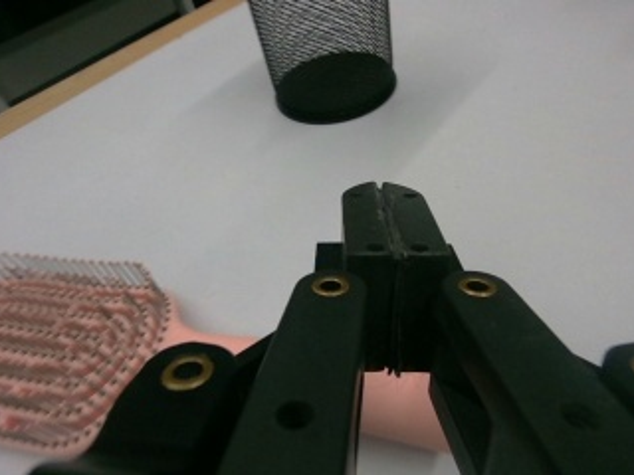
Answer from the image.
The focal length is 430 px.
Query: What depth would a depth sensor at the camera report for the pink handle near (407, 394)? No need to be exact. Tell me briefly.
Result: The depth at the pink handle near (407, 394) is 0.14 m.
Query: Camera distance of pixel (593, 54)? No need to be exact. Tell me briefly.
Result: The distance between the lens and pixel (593, 54) is 0.27 m.
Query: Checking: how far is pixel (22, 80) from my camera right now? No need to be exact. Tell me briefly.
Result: Pixel (22, 80) appears at a camera distance of 1.45 m.
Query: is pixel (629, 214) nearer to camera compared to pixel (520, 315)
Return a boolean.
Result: False
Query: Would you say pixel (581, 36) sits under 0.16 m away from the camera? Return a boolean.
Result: False
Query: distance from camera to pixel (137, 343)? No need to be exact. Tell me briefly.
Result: The z-distance from the camera to pixel (137, 343) is 0.18 m.
